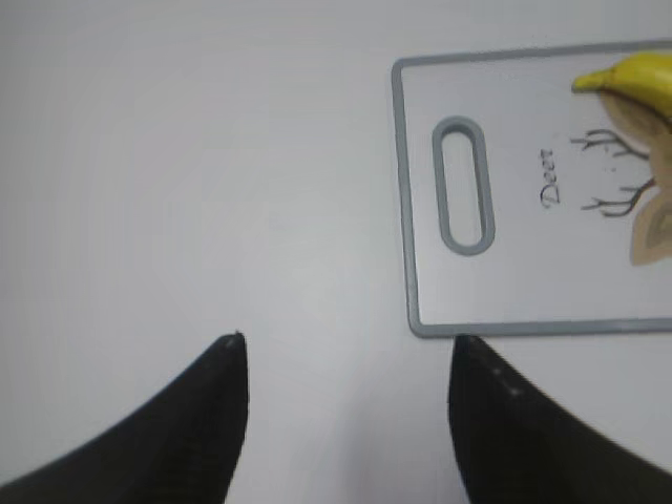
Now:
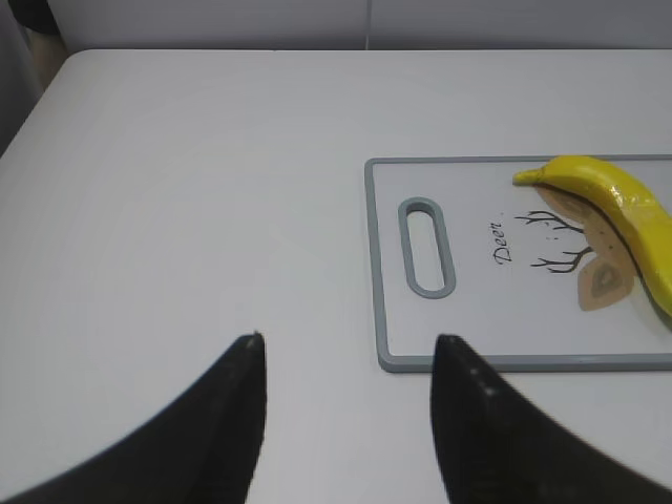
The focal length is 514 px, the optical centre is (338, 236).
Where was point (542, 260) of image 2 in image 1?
[595, 201]
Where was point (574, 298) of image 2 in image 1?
[626, 250]
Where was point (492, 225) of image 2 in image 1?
[543, 153]
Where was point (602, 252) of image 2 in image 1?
[665, 186]
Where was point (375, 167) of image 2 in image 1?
[404, 72]
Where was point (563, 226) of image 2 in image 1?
[625, 151]
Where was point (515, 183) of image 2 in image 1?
[574, 89]
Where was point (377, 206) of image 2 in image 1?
[407, 130]
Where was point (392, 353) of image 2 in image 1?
[422, 321]
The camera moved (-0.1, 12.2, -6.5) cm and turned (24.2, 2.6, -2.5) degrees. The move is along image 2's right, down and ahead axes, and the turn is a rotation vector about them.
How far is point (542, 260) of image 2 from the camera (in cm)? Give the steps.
In image 1: (595, 201)
Lens distortion: small
Without the rotation = (595, 201) rotated by (-24.2, -2.6, 2.5) degrees = (579, 436)
Shift in y = 436 − 260 = 176 px
Pixels from centre = 436 − 236 = 200 px
Depth = (focal length × move down − pixels from centre × move ahead) / shift = (514 × 12.2 − 200 × (-6.5)) / 176 = (6270.8 − (-1300)) / 176 = 7570.8 / 176 = 43.0 cm
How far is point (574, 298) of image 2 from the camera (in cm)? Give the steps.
In image 1: (626, 250)
Lens distortion: small
Without the rotation = (626, 250) rotated by (-24.2, -2.6, 2.5) degrees = (620, 495)
Shift in y = 495 − 298 = 197 px
Pixels from centre = 495 − 236 = 259 px
Depth = (focal length × move down − pixels from centre × move ahead) / shift = (514 × 12.2 − 259 × (-6.5)) / 197 = (6270.8 − (-1683.5)) / 197 = 7954.3 / 197 = 40.4 cm
